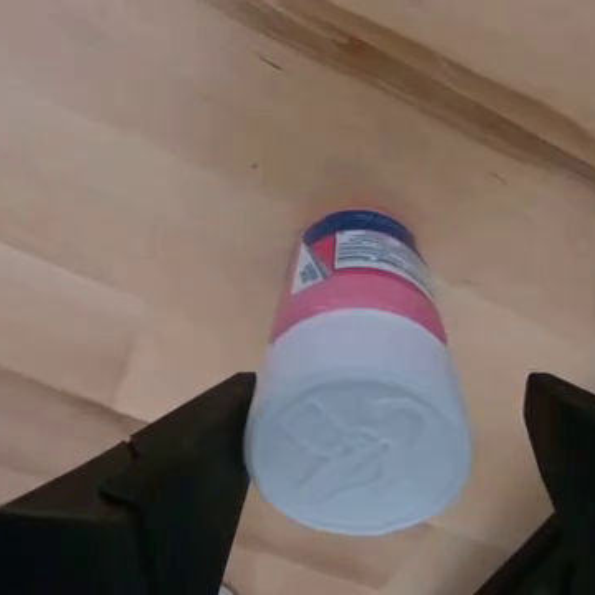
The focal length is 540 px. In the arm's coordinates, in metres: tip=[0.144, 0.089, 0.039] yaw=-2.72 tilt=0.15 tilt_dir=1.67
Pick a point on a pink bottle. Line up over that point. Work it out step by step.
Pink bottle: pixel (361, 372)
Spot straight below the gripper: (398, 392)
Offset right in the image ≈ -0.008 m
Offset up in the image ≈ 0.022 m
Image right, in the arm's axes = (cos(yaw), sin(yaw)) = (cos(-2.72), sin(-2.72)) = (-0.912, -0.409)
Image up, in the arm's axes = (-sin(yaw), cos(yaw)) = (0.409, -0.912)
Move = offset right · image right + offset up · image up = -0.008 · (-0.912, -0.409) + 0.022 · (0.409, -0.912) = (0.016, -0.017) m
New position = tip + move = (0.144, 0.089) + (0.016, -0.017) = (0.160, 0.072) m
Length of the move = √(0.016² + (-0.017)²) = 0.023 m
Lined up already (within 0.02 m)? 0.023 ≥ 0.02, so no
